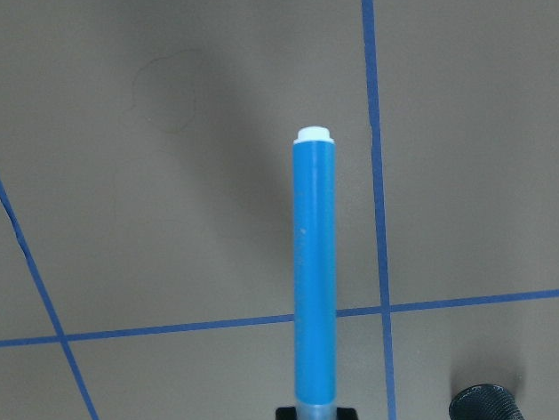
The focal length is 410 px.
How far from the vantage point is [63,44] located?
1.249 feet

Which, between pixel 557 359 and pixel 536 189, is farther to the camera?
pixel 557 359

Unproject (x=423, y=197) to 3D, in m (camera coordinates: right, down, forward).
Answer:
(0.149, -0.012, 0.424)

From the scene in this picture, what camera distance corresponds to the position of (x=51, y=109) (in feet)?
1.331

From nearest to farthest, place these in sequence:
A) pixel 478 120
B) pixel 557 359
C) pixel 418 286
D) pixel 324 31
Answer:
pixel 324 31, pixel 478 120, pixel 418 286, pixel 557 359

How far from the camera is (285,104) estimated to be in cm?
39.3

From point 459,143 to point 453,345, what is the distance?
0.250 m

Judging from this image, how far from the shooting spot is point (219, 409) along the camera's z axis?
1.816 feet

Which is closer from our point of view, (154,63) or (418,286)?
(154,63)

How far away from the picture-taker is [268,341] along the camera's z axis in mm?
506

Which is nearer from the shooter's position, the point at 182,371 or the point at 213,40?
the point at 213,40

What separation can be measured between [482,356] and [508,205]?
0.198m

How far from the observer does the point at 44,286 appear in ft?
1.604

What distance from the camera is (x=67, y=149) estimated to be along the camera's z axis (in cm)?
42.2

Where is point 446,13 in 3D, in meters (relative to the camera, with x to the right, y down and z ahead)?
(0.146, -0.171, 0.356)

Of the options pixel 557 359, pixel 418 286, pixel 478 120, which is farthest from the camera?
pixel 557 359

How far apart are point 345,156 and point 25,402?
547 mm

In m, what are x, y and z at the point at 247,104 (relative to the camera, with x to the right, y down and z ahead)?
(-0.031, -0.102, 0.395)

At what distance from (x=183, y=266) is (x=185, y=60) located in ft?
0.733

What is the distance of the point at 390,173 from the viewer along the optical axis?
415 millimetres

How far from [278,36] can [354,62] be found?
73 millimetres

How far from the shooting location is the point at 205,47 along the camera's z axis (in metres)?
0.376

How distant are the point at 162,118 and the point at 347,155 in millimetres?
188
